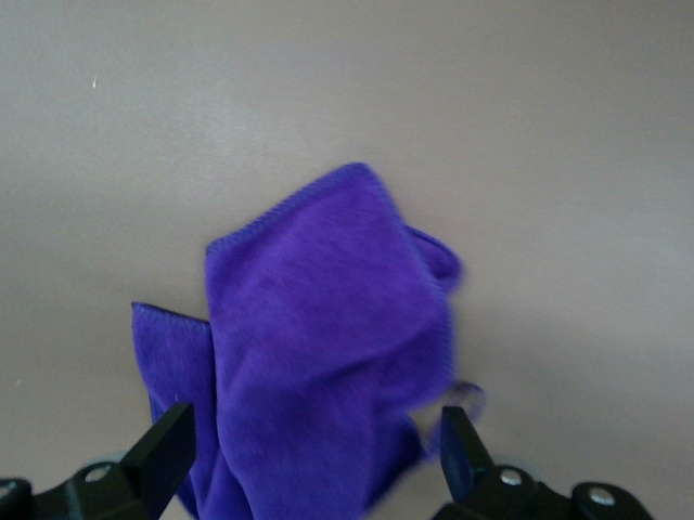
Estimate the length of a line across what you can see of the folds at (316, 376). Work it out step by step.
True span: about 16.1 cm
Opposite edges: (230, 234), (386, 490)
Span in the image = sqrt((386 - 230)^2 + (490 - 234)^2) = 300 px
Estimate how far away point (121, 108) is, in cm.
22.3
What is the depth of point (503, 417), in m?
0.227
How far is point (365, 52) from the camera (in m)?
0.214
